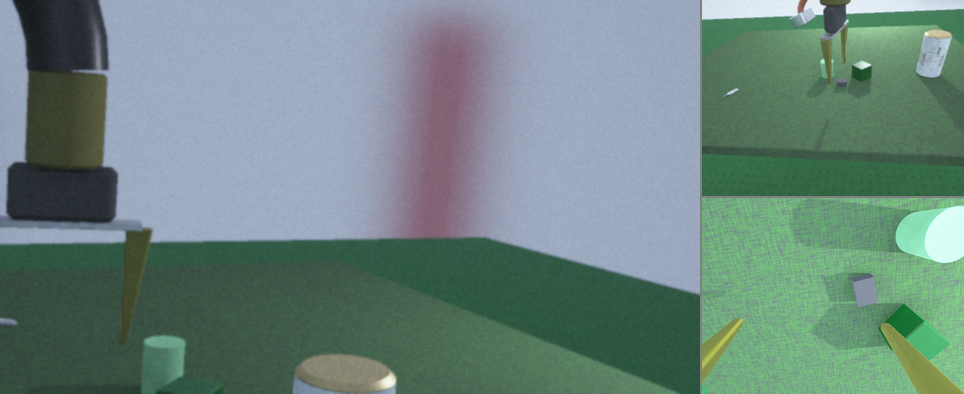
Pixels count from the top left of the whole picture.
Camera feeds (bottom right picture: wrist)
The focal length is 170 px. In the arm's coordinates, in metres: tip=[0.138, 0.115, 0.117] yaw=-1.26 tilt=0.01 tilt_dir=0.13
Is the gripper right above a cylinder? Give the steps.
Cylinder: pixel (933, 234)
Where the gripper would land: (813, 291)
Offset right in the picture ≈ 0.086 m
Offset up in the picture ≈ 0.067 m
Picture right, in the arm's axes = (cos(yaw), sin(yaw)) = (cos(-1.26), sin(-1.26)) = (0.306, -0.952)
Picture up, in the arm's axes = (-sin(yaw), cos(yaw)) = (0.952, 0.306)
Move = offset right × picture right + offset up × picture up = 0.086 × (0.306, -0.952) + 0.067 × (0.952, 0.306) = (0.090, -0.061) m
Target = tip + move = (0.138, 0.115) + (0.090, -0.061) = (0.228, 0.054) m
Length of the move = √(0.090² + (-0.061)²) = 0.109 m
Lined up (within 0.02 m)? 0.109 ≥ 0.02, so no
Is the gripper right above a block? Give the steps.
Block: pixel (864, 290)
Where the gripper would land: (813, 291)
Offset right in the picture ≈ 0.052 m
Offset up in the picture ≈ 0.009 m
Picture right, in the arm's axes = (cos(yaw), sin(yaw)) = (cos(-1.26), sin(-1.26)) = (0.306, -0.952)
Picture up, in the arm's axes = (-sin(yaw), cos(yaw)) = (0.952, 0.306)
Move = offset right × picture right + offset up × picture up = 0.052 × (0.306, -0.952) + 0.009 × (0.952, 0.306) = (0.024, -0.047) m
Target = tip + move = (0.138, 0.115) + (0.024, -0.047) = (0.162, 0.068) m
Length of the move = √(0.024² + (-0.047)²) = 0.053 m
Lined up (within 0.02 m)? 0.053 ≥ 0.02, so no
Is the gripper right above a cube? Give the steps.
Cube: pixel (917, 332)
Where the gripper would land: (813, 291)
Offset right in the picture ≈ 0.101 m
Offset up in the picture ≈ -0.021 m
Picture right, in the arm's axes = (cos(yaw), sin(yaw)) = (cos(-1.26), sin(-1.26)) = (0.306, -0.952)
Picture up, in the arm's axes = (-sin(yaw), cos(yaw)) = (0.952, 0.306)
Move = offset right × picture right + offset up × picture up = 0.101 × (0.306, -0.952) + (-0.021) × (0.952, 0.306) = (0.011, -0.103) m
Target = tip + move = (0.138, 0.115) + (0.011, -0.103) = (0.149, 0.012) m
Length of the move = √(0.011² + (-0.103)²) = 0.104 m
Lined up (within 0.02 m)? 0.104 ≥ 0.02, so no
